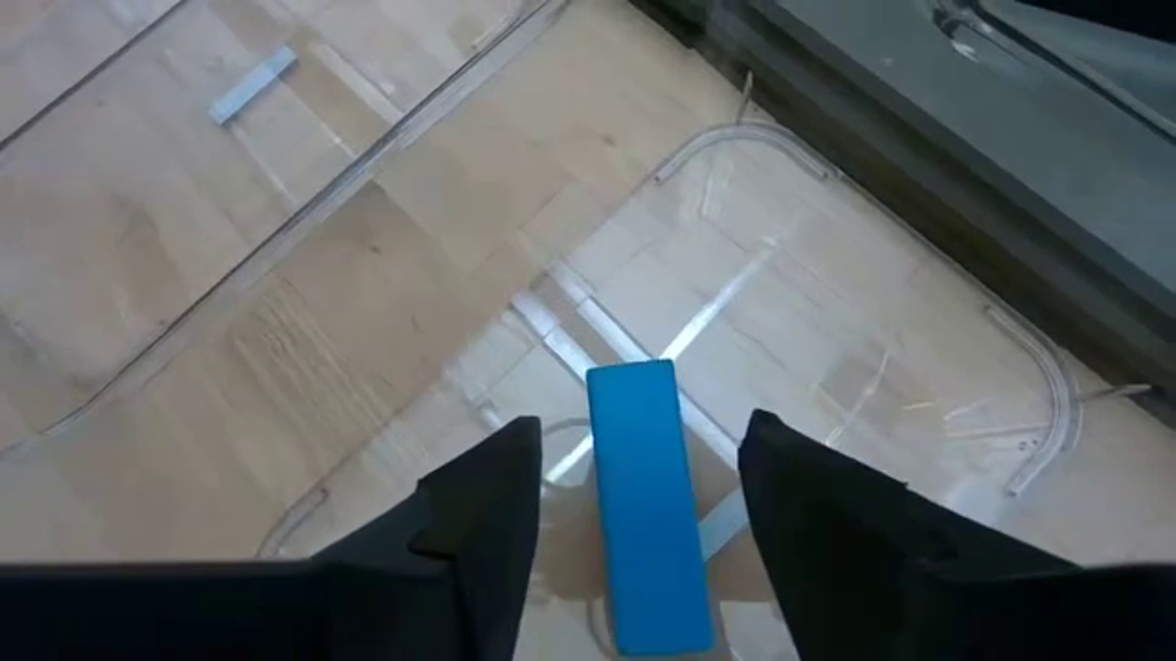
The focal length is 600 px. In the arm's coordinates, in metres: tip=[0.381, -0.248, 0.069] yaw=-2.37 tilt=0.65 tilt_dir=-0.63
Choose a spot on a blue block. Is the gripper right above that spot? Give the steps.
Blue block: pixel (655, 562)
Where the gripper would land: (654, 454)
Error right in the picture ≈ 0.000 m
Error up in the picture ≈ -0.026 m
Picture right, in the arm's axes = (cos(yaw), sin(yaw)) = (cos(-2.37), sin(-2.37)) = (-0.717, -0.697)
Picture up, in the arm's axes = (-sin(yaw), cos(yaw)) = (0.697, -0.717)
Move = error right × picture right + error up × picture up = 0.000 × (-0.717, -0.697) + (-0.026) × (0.697, -0.717) = (-0.018, 0.019) m
Goal = tip + move = (0.381, -0.248) + (-0.018, 0.019) = (0.363, -0.229) m
Distance to move = √((-0.018)² + 0.019²) = 0.026 m
Lined up (within 0.02 m)? 0.026 ≥ 0.02, so no
